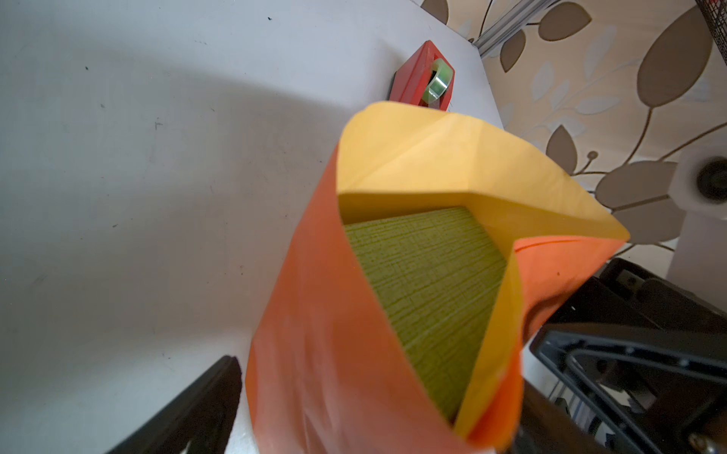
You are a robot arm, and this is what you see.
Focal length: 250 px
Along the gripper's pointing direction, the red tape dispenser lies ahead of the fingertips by twenty-eight centimetres.
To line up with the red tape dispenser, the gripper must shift right.
